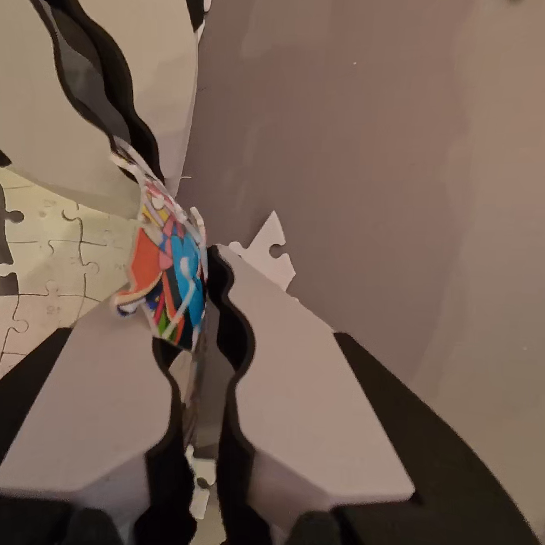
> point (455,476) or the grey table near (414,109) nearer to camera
point (455,476)
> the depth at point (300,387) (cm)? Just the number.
8.2
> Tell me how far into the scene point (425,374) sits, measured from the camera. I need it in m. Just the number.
0.172
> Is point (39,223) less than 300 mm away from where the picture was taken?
yes
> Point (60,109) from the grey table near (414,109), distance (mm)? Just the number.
127
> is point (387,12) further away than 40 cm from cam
no
